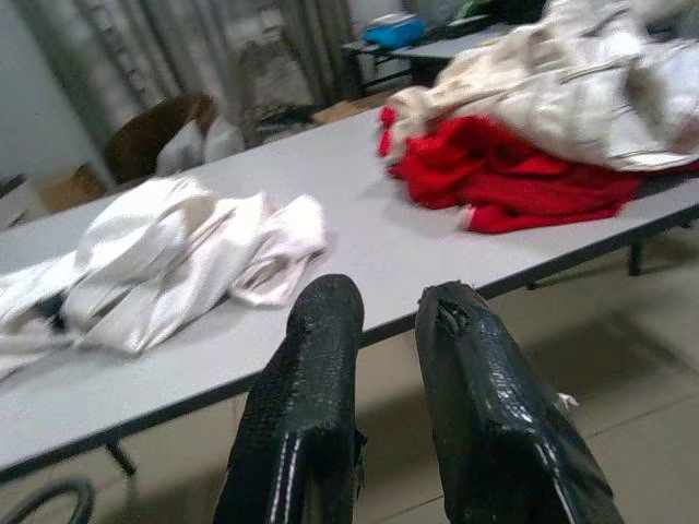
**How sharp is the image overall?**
Slightly blurry and grainy

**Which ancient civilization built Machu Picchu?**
The Inca built Machu Picchu.

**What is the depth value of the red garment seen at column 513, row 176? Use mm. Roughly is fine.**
Depth: 425 mm.

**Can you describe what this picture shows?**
A gripper with two black-covered fingers points toward a long pale table holding crumpled white and red clothes, with curtains and another table behind it.

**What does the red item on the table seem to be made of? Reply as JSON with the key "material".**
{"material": "fabric"}

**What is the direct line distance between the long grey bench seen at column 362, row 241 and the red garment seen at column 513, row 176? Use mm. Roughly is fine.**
About 160 mm, straight-line.

